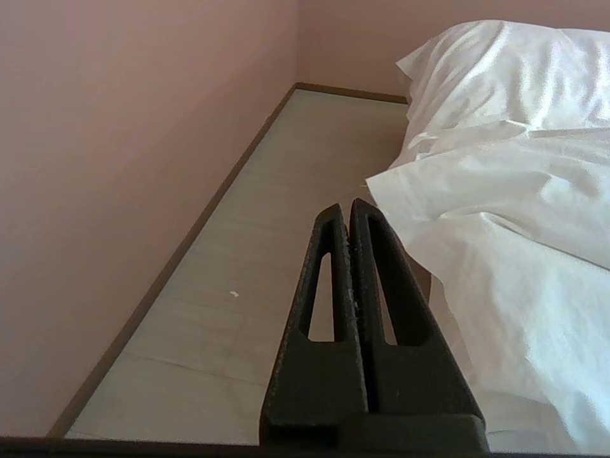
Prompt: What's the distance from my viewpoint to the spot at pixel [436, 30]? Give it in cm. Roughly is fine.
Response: 214cm

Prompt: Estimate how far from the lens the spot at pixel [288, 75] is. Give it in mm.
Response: 2197mm

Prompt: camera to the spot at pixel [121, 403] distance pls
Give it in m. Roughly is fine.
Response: 0.94m

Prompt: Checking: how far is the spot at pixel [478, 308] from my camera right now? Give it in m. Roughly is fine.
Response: 0.42m

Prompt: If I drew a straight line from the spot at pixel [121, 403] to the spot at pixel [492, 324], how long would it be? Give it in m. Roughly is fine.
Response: 0.86m

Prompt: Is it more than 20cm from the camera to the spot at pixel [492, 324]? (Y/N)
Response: Y

